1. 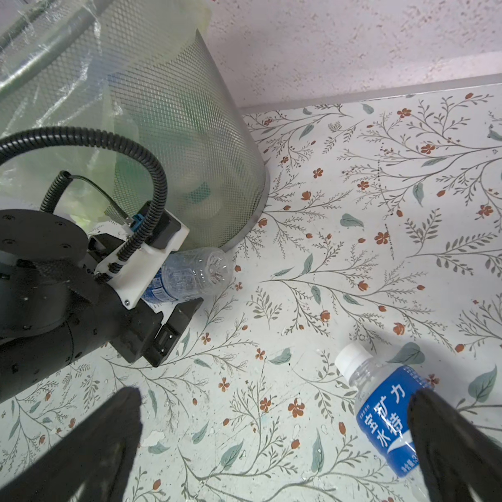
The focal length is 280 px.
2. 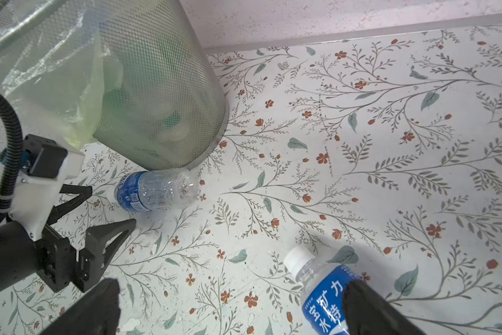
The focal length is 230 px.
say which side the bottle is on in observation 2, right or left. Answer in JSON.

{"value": "left"}

